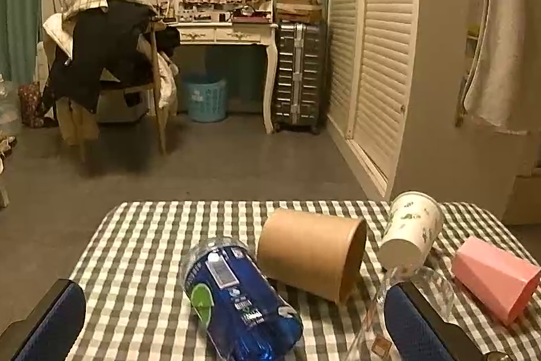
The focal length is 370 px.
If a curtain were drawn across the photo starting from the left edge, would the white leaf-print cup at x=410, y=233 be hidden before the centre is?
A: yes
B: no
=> B: no
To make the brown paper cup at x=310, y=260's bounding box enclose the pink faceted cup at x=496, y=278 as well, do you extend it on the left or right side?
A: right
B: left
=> A: right
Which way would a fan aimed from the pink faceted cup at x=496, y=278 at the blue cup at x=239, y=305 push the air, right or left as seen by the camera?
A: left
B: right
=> A: left
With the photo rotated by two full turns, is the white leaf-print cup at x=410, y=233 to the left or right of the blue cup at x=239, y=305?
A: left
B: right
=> B: right
